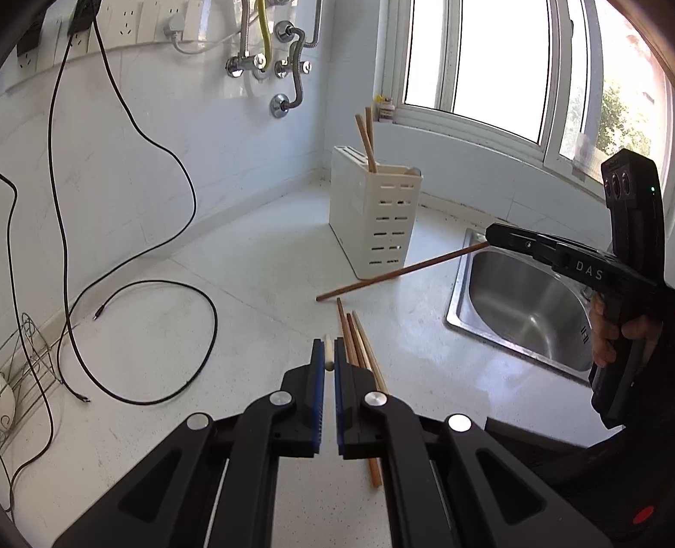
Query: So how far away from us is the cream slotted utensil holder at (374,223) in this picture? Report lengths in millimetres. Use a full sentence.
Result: The cream slotted utensil holder at (374,223) appears at a camera distance of 353 millimetres.
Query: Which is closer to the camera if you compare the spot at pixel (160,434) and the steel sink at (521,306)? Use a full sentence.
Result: The spot at pixel (160,434) and the steel sink at (521,306) differ in depth, and the closer of them is the spot at pixel (160,434).
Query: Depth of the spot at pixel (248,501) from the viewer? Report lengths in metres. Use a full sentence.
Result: The distance between the lens and the spot at pixel (248,501) is 0.038 metres.
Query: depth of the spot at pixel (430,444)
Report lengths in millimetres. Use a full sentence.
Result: Relative to the camera, the spot at pixel (430,444) sits at a depth of 63 millimetres.
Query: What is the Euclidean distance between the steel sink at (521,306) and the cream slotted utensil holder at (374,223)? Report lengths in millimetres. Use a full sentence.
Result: The distance separating the steel sink at (521,306) and the cream slotted utensil holder at (374,223) is roughly 519 millimetres.
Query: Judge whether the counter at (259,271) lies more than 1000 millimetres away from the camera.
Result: no
